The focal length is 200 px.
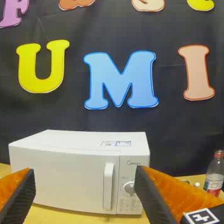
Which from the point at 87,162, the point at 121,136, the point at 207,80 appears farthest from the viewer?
the point at 207,80

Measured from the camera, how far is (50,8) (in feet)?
3.221

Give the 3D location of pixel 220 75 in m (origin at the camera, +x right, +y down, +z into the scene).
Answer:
(0.525, -0.180, 0.870)

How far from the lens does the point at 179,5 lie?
903 mm

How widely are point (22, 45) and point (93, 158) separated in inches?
33.94

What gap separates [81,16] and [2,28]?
0.510 meters

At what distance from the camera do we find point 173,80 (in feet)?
2.962

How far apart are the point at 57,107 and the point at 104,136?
1.222ft

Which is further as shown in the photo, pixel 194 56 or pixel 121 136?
pixel 194 56

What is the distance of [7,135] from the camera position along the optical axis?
0.993 metres

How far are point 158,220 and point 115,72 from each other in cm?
87.6

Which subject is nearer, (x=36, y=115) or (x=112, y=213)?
(x=112, y=213)

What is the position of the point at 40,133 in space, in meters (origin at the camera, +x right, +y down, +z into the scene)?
(-0.259, 0.097, 0.720)

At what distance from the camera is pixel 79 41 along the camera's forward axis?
0.957 metres

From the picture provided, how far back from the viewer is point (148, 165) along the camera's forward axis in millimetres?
481

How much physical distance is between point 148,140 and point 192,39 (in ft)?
1.939

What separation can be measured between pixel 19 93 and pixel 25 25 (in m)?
0.455

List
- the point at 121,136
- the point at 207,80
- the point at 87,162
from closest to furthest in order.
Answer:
the point at 87,162 → the point at 121,136 → the point at 207,80

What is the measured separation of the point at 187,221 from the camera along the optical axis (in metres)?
0.076

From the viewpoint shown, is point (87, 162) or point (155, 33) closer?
point (87, 162)

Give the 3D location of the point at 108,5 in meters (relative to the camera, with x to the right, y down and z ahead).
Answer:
(-0.002, -0.636, 0.943)

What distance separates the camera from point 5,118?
99.5 cm

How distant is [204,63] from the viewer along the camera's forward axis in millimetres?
886
